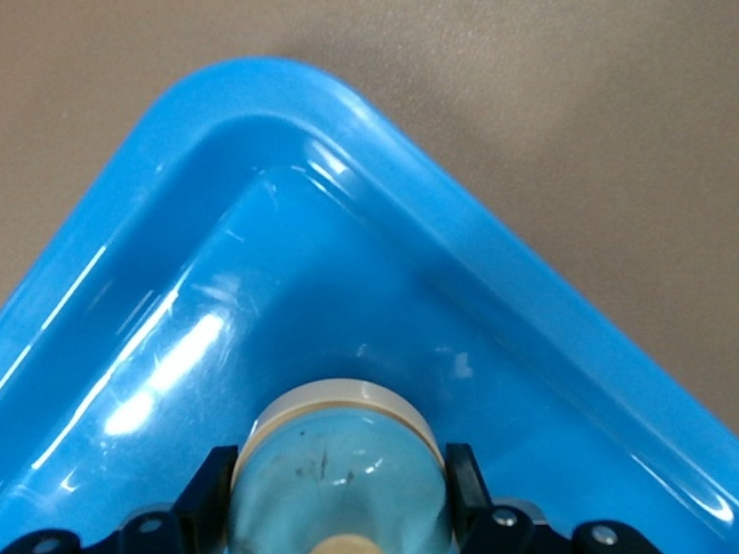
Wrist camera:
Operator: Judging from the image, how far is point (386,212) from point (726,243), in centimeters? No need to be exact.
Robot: 11 centimeters or so.
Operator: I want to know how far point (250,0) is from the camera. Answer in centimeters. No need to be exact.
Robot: Roughly 14 centimeters.
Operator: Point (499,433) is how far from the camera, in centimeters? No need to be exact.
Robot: Close to 16 centimeters.
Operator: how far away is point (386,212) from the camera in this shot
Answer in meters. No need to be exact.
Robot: That's 0.13 meters.
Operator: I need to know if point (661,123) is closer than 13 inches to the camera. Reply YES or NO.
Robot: YES
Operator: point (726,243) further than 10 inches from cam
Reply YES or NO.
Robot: NO
